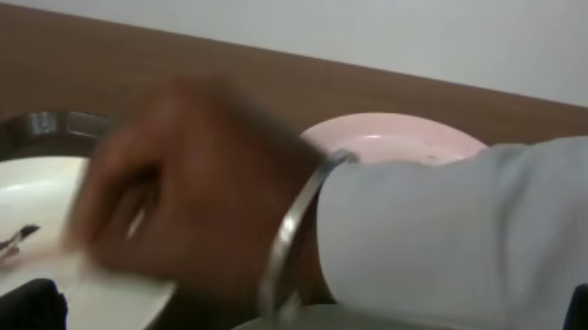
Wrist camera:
Query: I need to know whether the smeared plate at [386, 136] is less than 70 cm from the hand's fingertips. Answer yes or no.
Result: Yes
